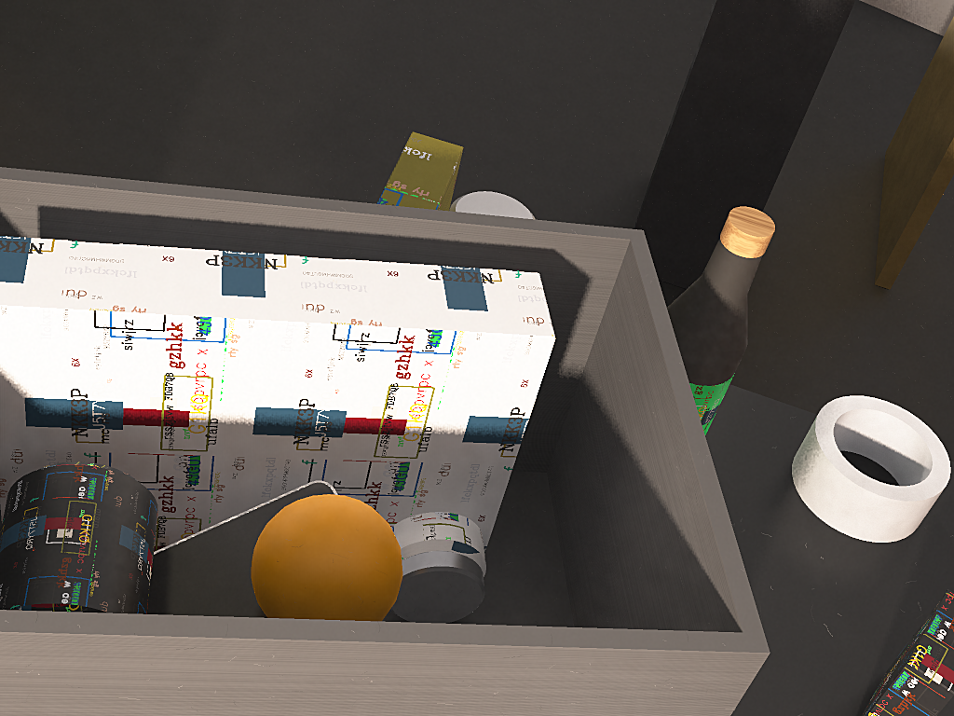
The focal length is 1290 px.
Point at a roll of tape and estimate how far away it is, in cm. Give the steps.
Pixel: (884, 446)
Opposite edges: (808, 433), (932, 505)
Size in the image = √((932 - 808)² + (505 - 433)²) = 143 px
Real size ≈ 10.0 cm
Distance from the camera = focal length × real size / size in the image = 1290 × 10.0 / 143 = 90.2 cm
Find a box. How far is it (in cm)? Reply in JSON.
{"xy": [267, 376], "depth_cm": 69.6}
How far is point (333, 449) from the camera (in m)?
0.745
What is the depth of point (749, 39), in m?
2.108
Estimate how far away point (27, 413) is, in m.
0.692
